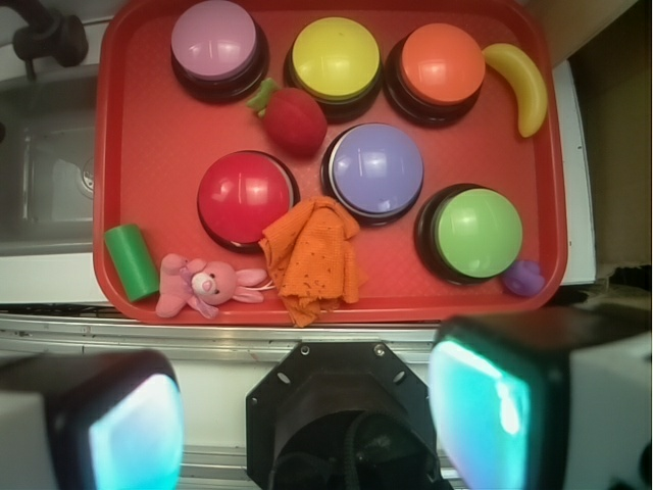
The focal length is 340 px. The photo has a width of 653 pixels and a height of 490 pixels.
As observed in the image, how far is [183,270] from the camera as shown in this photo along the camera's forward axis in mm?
276

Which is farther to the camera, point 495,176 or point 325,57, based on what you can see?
point 495,176

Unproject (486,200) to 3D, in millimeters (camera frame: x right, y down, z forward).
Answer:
(142, -40, 267)

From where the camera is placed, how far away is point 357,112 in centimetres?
28.8

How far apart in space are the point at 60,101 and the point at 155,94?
0.098m

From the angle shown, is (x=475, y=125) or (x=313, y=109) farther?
(x=475, y=125)

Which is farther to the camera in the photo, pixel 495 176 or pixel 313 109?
pixel 495 176

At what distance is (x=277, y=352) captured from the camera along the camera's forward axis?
28.6 cm

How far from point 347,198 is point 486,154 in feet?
0.473

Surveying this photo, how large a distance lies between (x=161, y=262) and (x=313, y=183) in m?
0.145

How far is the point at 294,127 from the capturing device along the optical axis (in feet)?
0.841

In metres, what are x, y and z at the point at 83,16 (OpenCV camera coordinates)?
(-0.223, -0.229, 0.300)

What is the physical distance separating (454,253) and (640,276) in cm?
19.1

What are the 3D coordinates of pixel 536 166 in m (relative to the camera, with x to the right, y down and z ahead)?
(0.214, -0.078, 0.306)

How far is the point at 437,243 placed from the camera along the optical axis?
275 millimetres

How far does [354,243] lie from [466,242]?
3.60 inches

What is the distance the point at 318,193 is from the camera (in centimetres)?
29.2

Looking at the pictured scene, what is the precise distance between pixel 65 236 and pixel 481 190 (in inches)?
14.38

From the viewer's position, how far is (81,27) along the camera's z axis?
290 mm

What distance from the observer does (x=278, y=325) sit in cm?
28.6

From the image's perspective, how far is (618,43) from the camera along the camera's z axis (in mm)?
272
